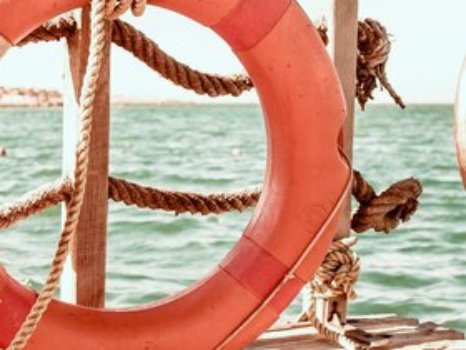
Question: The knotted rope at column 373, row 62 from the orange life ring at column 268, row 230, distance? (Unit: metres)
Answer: 0.51 m

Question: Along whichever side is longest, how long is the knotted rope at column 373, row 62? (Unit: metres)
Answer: 0.17 m

